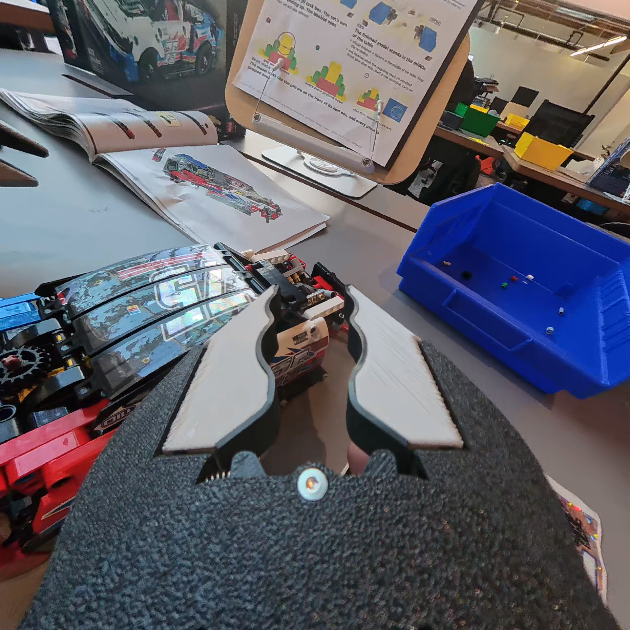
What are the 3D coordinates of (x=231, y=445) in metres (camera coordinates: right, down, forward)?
(-0.020, 0.031, 0.063)

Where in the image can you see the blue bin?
(511, 306)

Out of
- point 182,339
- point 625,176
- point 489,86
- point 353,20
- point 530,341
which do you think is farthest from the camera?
point 489,86

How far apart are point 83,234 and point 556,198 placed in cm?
190.5

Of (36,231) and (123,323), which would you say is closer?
(123,323)

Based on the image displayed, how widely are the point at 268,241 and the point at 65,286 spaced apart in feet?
0.705

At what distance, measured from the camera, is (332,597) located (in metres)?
0.039

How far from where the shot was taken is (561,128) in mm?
2445

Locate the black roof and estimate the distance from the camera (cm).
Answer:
(163,293), 14.0 cm

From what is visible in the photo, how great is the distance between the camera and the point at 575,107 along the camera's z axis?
14.092ft

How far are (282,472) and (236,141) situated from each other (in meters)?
0.622

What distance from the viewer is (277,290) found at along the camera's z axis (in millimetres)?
128

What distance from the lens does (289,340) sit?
0.542 ft

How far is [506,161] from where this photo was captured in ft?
5.042

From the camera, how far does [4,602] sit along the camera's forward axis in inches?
4.09

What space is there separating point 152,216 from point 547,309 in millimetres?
545

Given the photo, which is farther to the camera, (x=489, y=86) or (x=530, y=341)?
(x=489, y=86)

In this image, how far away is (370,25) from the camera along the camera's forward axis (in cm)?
39.2

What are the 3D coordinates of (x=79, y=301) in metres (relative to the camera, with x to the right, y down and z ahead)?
(-0.117, -0.007, 0.131)
